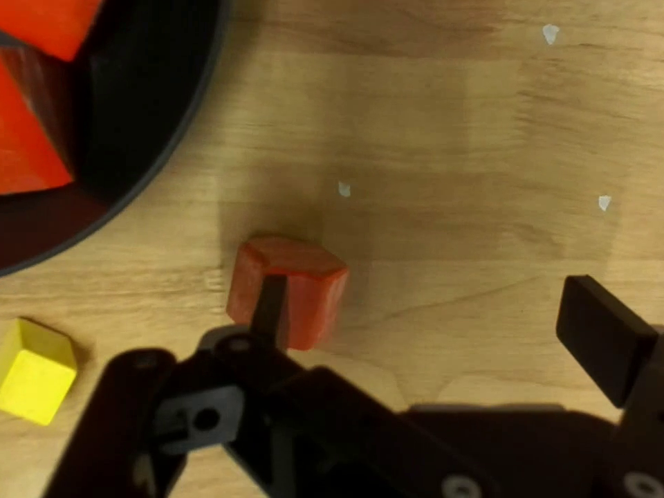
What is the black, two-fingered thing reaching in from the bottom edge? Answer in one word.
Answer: Gripper
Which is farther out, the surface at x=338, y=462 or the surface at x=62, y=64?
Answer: surface at x=62, y=64
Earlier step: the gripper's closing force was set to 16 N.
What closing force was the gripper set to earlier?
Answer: 16 N
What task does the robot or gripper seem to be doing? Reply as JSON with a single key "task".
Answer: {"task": "picking up blocks and putting them in a container"}
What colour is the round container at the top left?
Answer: The round container is black.
